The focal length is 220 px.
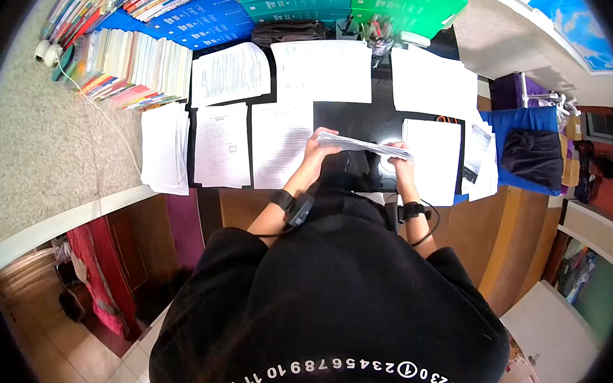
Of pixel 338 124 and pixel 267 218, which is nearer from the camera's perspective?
pixel 267 218

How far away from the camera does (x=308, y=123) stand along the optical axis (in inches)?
27.01

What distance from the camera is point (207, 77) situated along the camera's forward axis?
674 millimetres

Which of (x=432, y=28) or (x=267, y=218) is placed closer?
(x=267, y=218)

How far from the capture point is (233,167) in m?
0.746

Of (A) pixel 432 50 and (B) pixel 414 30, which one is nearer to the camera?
(B) pixel 414 30

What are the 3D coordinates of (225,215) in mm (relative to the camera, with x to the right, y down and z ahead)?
(-601, 176, 1534)

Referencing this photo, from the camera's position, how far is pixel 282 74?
65.4 centimetres

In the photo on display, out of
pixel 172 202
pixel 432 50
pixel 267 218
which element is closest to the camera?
pixel 267 218

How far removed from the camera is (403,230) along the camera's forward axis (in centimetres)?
46.5

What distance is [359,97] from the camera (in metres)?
0.642

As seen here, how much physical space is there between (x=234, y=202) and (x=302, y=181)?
1154 millimetres

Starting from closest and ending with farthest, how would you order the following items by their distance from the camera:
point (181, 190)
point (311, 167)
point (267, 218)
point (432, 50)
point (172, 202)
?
1. point (267, 218)
2. point (311, 167)
3. point (432, 50)
4. point (181, 190)
5. point (172, 202)

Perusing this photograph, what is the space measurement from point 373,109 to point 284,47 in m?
0.352

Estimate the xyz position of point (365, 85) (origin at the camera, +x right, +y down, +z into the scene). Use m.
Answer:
(0.193, -0.347, 0.630)

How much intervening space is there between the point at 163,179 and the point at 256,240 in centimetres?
61.1

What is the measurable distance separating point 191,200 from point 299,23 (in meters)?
1.490

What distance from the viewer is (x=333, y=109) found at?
2.185 feet

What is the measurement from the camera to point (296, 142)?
706 millimetres

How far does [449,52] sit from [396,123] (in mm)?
387

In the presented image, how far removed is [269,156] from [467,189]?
98.6cm

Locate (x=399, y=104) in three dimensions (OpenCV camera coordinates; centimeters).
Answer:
(31.1, -29.2, 63.7)

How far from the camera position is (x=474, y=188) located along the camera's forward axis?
888mm
